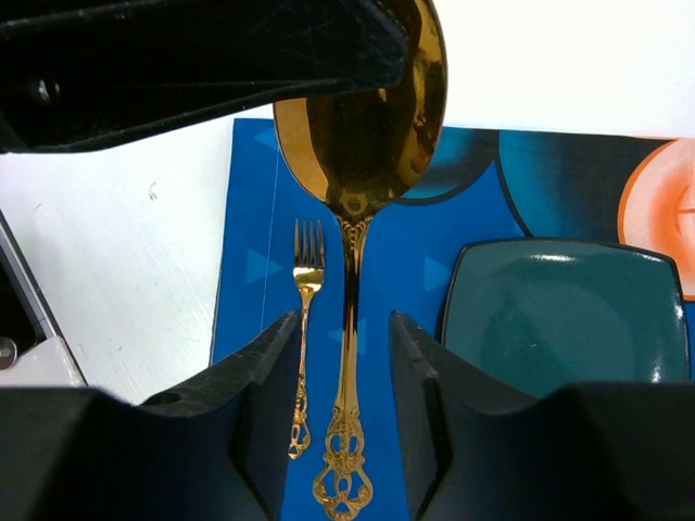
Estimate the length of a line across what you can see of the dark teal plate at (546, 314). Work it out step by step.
True size ≈ 18.2 cm
Opposite edges: (443, 326), (681, 304)
Size in the image = √((681 − 443)² + (326 − 304)²) = 239 px
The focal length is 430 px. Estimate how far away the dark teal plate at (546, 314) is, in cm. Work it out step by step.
Distance = focal length × true size ÷ size in the image = 430 × 18.2 ÷ 239 = 32.7 cm
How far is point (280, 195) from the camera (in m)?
0.39
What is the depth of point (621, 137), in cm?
36.3
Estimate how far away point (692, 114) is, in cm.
36.5
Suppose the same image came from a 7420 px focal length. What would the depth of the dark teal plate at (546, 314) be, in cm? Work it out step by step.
Distance = focal length × true size ÷ size in the image = 7420 × 18.2 ÷ 239 = 565.0 cm
